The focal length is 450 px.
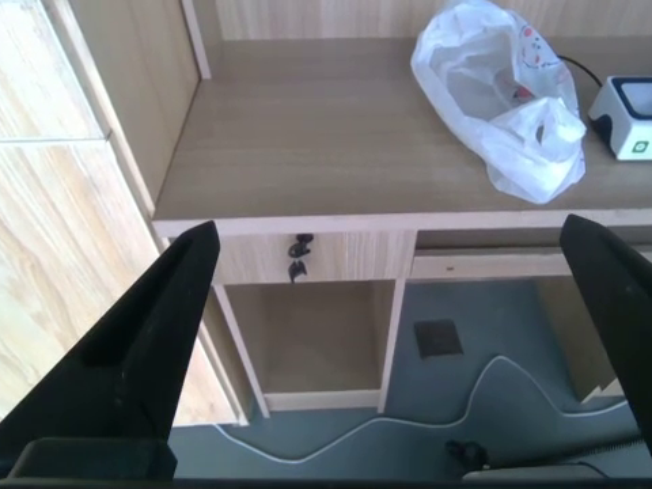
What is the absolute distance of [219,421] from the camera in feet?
3.20

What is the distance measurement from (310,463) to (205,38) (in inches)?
34.34

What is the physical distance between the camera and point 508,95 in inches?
26.91

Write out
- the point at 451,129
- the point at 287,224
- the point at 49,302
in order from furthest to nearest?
the point at 49,302 → the point at 451,129 → the point at 287,224

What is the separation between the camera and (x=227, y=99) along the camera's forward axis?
0.71m

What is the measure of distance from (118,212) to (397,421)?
2.626 ft

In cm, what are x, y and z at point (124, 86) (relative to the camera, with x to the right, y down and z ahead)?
(-21.2, -16.7, 48.7)

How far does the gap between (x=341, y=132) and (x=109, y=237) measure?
336 mm

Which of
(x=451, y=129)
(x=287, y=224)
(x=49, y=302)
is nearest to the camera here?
(x=287, y=224)

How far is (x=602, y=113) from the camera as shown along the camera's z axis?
2.068ft

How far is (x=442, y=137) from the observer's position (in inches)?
25.17

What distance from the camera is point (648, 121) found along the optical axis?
0.57m

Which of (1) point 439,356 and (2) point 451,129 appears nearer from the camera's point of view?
(2) point 451,129

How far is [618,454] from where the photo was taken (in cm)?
99.6

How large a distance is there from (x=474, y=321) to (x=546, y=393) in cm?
24.4

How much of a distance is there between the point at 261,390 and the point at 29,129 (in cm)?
66.5

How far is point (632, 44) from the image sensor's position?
2.695 ft

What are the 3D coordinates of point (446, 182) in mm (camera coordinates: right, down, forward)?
(156, -80, 579)

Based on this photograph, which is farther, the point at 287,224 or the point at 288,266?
the point at 288,266

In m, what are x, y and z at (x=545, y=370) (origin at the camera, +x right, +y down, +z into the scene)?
(0.557, 0.319, 1.115)

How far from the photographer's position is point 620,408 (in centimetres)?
105.9

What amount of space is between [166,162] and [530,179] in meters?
0.46
